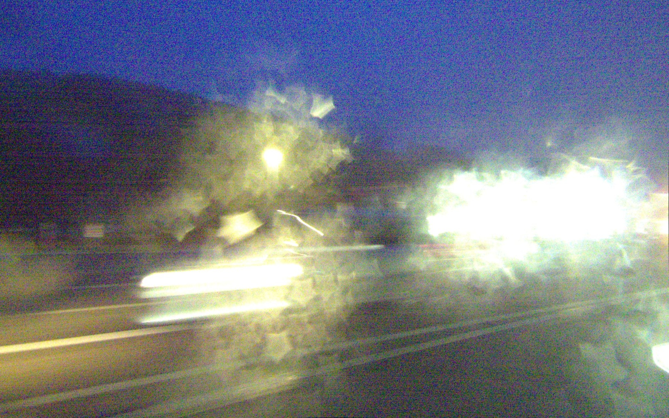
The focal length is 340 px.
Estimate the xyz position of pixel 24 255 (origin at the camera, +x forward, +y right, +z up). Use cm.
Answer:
(876, -799, -108)

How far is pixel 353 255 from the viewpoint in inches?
184

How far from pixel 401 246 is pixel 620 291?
15.8ft

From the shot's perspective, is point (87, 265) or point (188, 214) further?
point (188, 214)

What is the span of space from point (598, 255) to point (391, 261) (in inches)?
423

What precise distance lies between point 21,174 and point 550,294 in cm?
9181

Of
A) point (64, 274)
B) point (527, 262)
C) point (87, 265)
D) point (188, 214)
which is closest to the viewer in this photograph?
point (64, 274)

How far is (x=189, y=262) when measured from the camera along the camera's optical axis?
8.40 meters

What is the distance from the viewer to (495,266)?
578 centimetres

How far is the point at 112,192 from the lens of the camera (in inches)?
1868

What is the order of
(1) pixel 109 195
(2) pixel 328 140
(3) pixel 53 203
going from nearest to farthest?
1. (2) pixel 328 140
2. (1) pixel 109 195
3. (3) pixel 53 203

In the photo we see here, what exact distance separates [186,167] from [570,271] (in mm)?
35418

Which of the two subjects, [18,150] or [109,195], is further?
[18,150]

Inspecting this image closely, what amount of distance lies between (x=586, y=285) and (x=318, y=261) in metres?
5.72

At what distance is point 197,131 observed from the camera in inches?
1394

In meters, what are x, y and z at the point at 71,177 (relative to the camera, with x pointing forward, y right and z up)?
(68.88, -53.21, 6.48)

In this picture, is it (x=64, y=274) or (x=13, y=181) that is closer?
(x=64, y=274)

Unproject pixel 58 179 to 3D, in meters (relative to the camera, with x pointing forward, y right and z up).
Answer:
(67.68, -55.09, 6.01)

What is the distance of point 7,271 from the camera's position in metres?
6.95

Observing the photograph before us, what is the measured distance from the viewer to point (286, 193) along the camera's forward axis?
5049 centimetres

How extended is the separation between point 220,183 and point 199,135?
514cm

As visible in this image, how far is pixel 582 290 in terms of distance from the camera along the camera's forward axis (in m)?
6.55

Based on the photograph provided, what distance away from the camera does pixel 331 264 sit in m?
4.48
